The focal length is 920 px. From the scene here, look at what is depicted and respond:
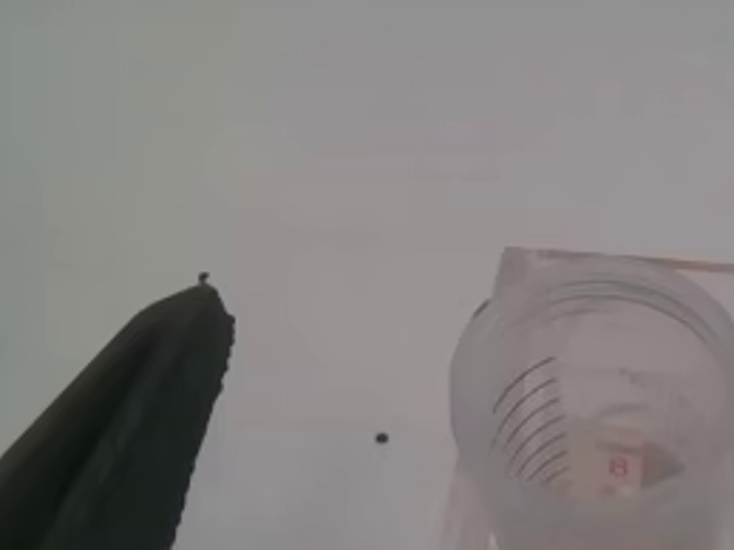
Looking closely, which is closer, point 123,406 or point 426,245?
point 123,406

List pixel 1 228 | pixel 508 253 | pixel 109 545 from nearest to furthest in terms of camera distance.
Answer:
pixel 109 545 → pixel 508 253 → pixel 1 228

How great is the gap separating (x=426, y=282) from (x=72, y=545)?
0.17 metres

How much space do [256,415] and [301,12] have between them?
5.91 inches

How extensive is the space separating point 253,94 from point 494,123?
0.08 metres

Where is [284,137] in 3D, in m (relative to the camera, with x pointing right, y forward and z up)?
(-0.023, 0.290, 0.041)

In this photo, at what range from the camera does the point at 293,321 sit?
248mm

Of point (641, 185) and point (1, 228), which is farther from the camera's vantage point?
point (1, 228)

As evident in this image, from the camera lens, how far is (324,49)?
0.31m

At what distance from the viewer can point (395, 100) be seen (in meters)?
0.29

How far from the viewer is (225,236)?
270 millimetres

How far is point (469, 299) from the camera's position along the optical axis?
0.24 m

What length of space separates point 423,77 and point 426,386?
0.11 metres

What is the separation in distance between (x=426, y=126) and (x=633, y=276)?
0.18m

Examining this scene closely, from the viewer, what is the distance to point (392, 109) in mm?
288

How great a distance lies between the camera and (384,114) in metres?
0.29

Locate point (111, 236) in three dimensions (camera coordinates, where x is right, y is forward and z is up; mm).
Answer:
(-72, 280, 10)

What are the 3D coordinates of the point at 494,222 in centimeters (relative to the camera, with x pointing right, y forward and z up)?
(3.6, 25.5, 1.4)

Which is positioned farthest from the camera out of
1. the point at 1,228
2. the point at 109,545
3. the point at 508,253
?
the point at 1,228

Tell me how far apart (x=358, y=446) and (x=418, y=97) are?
4.62 inches

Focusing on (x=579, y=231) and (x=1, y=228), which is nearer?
(x=579, y=231)

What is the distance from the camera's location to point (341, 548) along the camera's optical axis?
20.8cm

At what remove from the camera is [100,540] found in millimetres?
89
